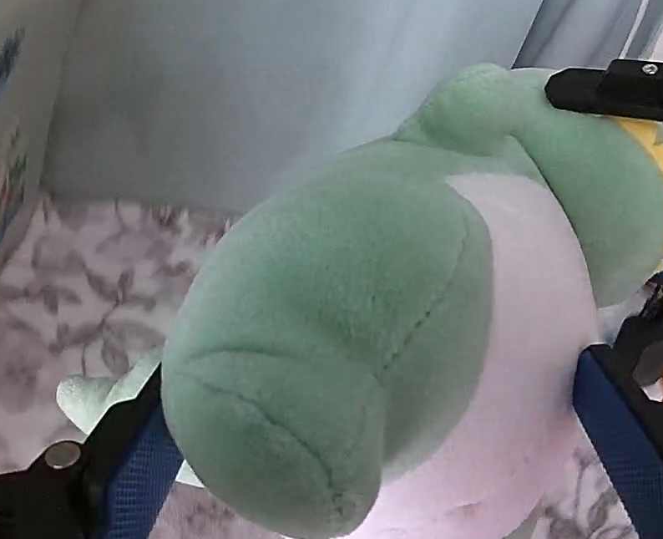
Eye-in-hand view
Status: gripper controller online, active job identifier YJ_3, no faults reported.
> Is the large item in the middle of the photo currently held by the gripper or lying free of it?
It is held between the jaws of the gripper.
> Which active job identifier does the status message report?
The active job identifier reported is YJ_3.
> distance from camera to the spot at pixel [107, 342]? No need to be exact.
It's roughly 278 millimetres from the lens.
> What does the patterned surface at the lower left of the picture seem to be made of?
Fabric
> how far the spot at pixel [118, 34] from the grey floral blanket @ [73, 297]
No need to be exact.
Approximately 213 millimetres.
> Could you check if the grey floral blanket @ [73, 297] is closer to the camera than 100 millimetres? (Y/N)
N
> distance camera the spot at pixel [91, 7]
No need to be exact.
The depth is 341 millimetres.
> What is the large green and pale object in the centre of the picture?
A plush toy
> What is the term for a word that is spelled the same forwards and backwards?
Such a word is called a palindrome.
